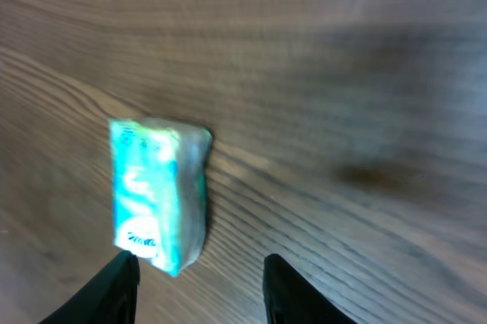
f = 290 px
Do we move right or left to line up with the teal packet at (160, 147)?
Confirmed: left.
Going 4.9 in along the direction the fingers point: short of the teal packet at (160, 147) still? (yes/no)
no
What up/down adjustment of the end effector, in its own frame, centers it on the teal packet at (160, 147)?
It's 0.8 in up in the gripper's frame.
